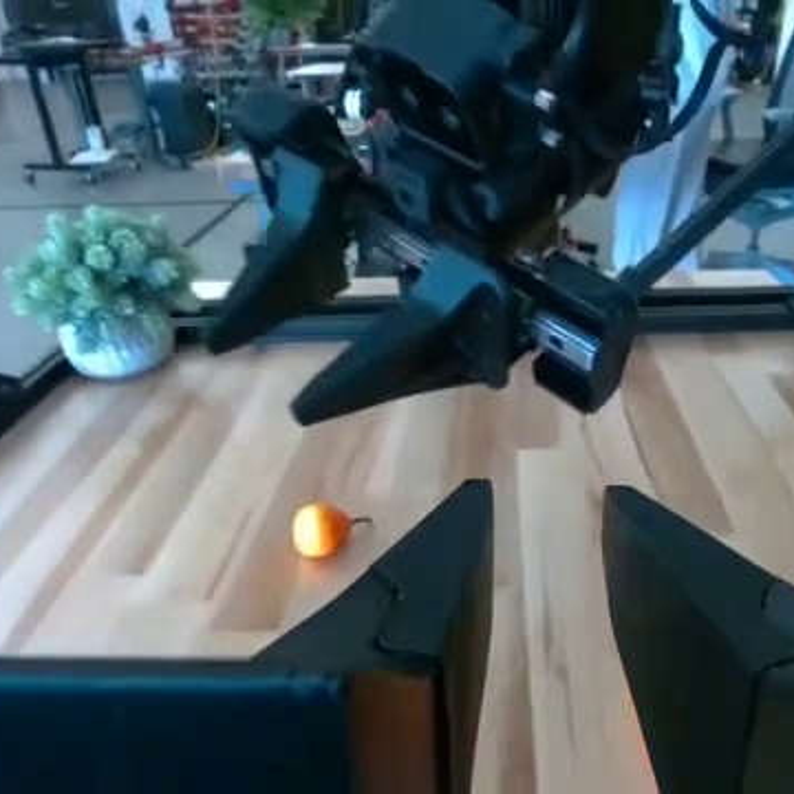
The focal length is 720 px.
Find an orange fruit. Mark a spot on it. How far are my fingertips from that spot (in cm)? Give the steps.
Where the fingertips would meet: pixel (549, 527), depth ≈ 11.0 cm
Orange fruit: pixel (316, 530), depth ≈ 42.4 cm
Ahead = object depth - fingertip depth = 42.4 - 11.0 = 31.4 cm
Right of the fingertips ≈ -10.9 cm
Down from the fingertips ≈ 5.7 cm
Straight-line distance = √(ahead² + right² + down²) = √(31.4² + (-10.9)² + 5.7²) = 33.7 cm
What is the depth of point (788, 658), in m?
0.058
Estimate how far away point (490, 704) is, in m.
0.336
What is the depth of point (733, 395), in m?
0.594
